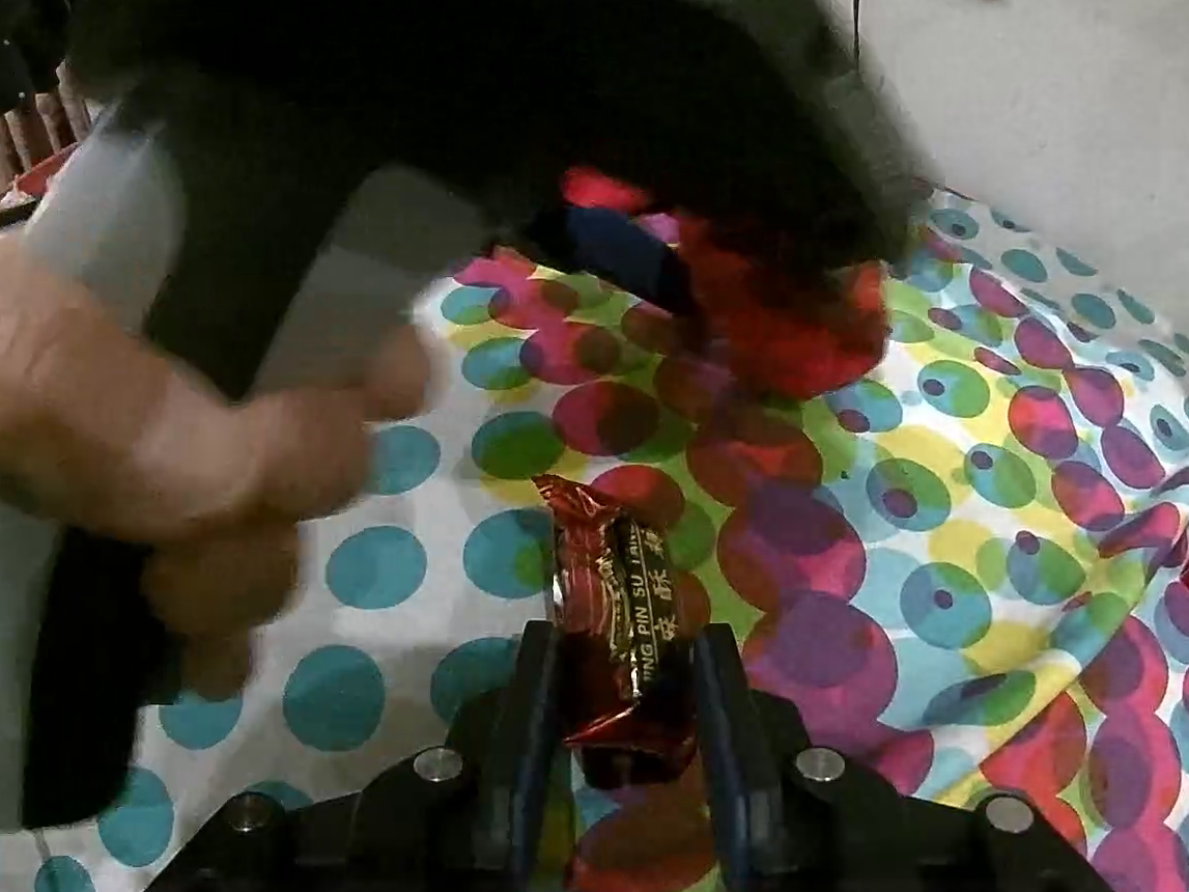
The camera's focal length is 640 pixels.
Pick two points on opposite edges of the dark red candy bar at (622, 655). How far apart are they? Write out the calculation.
Actual span ≈ 5.8 cm
Opposite edges: (604, 494), (637, 784)
Apparent span = √((637 - 604)² + (784 - 494)²) = 292 px
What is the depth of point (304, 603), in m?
0.14
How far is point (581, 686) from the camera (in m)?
0.11
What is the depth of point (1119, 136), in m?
0.20
